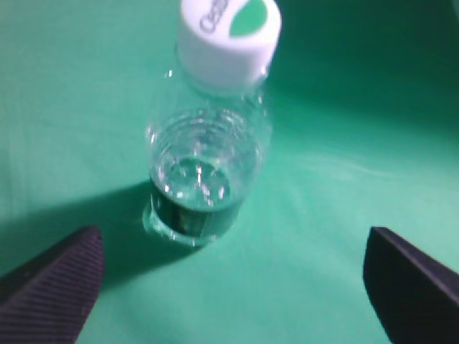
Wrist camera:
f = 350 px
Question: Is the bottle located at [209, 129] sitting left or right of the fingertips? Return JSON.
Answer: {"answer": "left"}

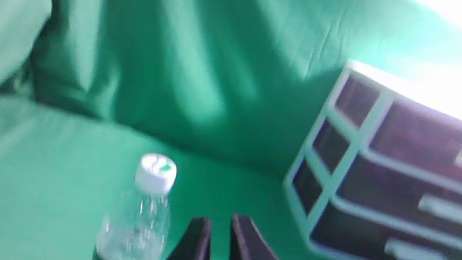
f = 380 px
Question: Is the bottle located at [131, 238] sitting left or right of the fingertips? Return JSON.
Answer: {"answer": "left"}

